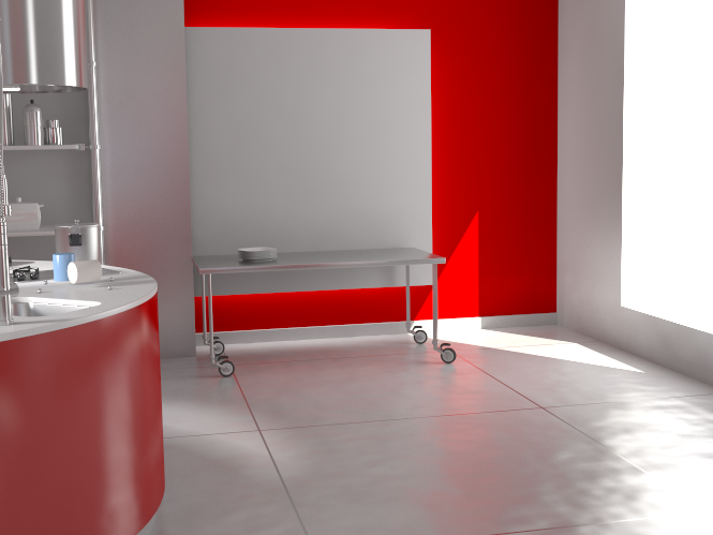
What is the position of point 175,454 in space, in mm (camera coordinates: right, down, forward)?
(-831, 855, 4360)

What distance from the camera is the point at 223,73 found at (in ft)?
20.8

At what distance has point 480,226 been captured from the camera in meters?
7.19

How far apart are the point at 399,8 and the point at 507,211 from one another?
67.6 inches

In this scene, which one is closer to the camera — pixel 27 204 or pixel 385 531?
pixel 385 531

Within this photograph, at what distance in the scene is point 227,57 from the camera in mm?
6328

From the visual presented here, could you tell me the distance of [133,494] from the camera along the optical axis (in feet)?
10.4

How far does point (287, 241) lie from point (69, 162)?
60.6 inches

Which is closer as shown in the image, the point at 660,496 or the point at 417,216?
the point at 660,496

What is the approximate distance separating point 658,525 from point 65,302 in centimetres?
225

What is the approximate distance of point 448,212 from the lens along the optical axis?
712 cm

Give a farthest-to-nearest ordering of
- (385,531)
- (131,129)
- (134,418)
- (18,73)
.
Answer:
(131,129) → (18,73) → (385,531) → (134,418)

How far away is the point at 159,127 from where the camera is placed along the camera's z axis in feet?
20.4

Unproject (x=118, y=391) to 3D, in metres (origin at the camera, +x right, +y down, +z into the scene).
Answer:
(-0.77, 0.40, 3.07)

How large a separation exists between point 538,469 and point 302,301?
3.14 metres

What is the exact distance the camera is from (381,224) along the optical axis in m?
6.70

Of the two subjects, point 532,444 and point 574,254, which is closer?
point 532,444

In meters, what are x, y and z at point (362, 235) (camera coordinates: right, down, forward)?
(0.04, -0.23, 6.68)

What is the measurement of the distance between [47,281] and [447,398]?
8.02 feet

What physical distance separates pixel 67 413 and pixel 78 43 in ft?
5.78

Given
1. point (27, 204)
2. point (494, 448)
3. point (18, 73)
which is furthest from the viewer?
point (27, 204)

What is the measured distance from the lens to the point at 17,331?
2.66 meters

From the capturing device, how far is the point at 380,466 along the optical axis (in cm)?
414
